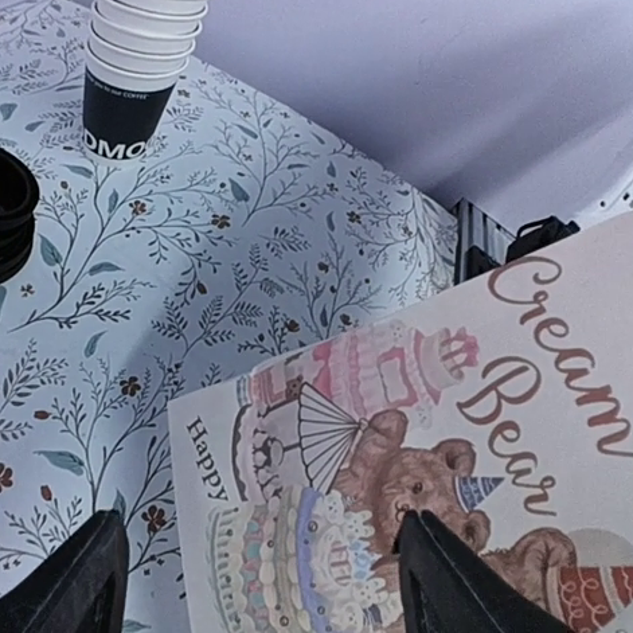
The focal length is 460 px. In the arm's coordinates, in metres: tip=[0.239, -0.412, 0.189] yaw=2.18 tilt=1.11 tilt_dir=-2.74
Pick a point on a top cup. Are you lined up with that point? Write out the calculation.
Top cup: at (192, 7)
Going straight down, the gripper lands at: (140, 563)
Offset right in the picture ≈ -0.049 m, ignoring height (the point only appears right of the landing spot because of the viewpoint)
Offset up in the picture ≈ 0.328 m
Picture right, in the arm's axes = (cos(yaw), sin(yaw)) = (cos(2.18), sin(2.18)) = (-0.572, 0.820)
Picture up, in the arm's axes = (-sin(yaw), cos(yaw)) = (-0.820, -0.572)
Move = offset right * picture right + offset up * picture up = -0.049 * (-0.572, 0.820) + 0.328 * (-0.820, -0.572) = (-0.241, -0.228) m
Goal = tip + move = (0.239, -0.412) + (-0.241, -0.228) = (-0.002, -0.640) m
Length of the move = sqrt((-0.241)^2 + (-0.228)^2) = 0.332 m
Lined up (within 0.02 m)? 0.332 >= 0.02, so no
